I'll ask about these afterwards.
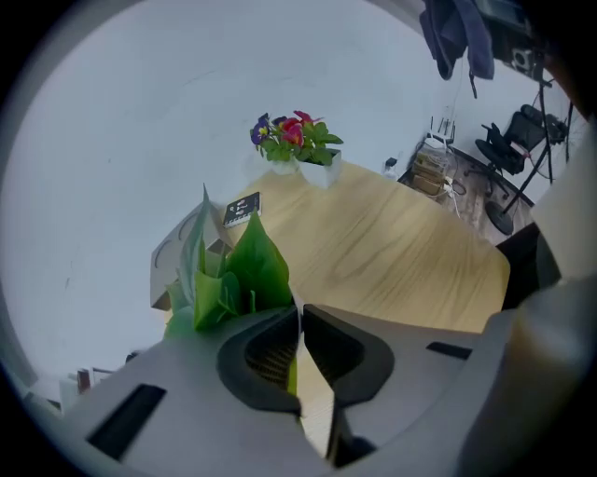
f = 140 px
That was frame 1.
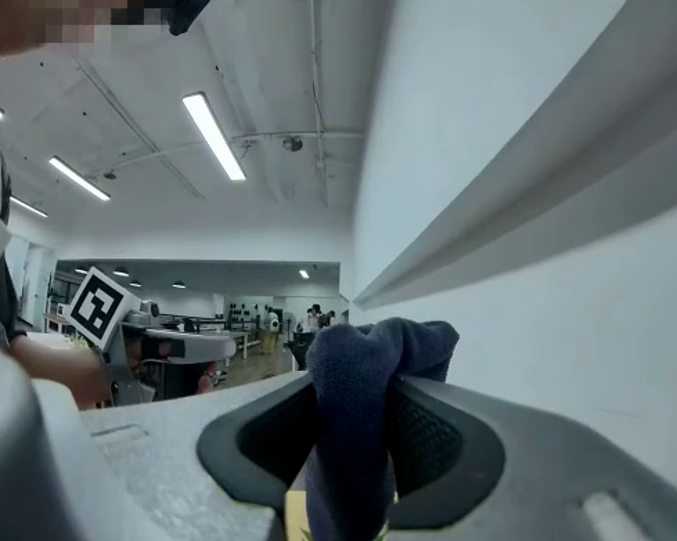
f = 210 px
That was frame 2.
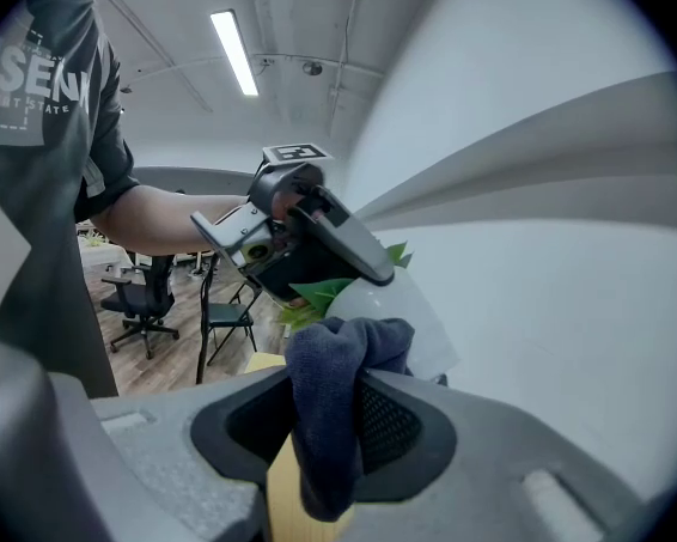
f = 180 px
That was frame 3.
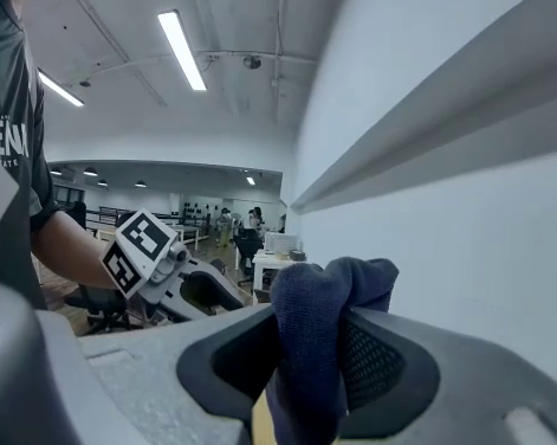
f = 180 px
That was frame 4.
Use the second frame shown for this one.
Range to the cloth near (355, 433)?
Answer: 80 millimetres.
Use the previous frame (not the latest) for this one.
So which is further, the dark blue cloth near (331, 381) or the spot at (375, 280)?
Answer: The spot at (375, 280).
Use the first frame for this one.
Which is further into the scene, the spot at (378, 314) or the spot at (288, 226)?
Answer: The spot at (288, 226).
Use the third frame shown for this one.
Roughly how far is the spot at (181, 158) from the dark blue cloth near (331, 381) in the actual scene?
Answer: 4252 millimetres.
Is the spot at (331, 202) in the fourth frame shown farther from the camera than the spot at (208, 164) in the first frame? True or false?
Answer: True.
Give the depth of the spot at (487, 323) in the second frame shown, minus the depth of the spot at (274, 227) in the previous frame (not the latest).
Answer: 330 millimetres.
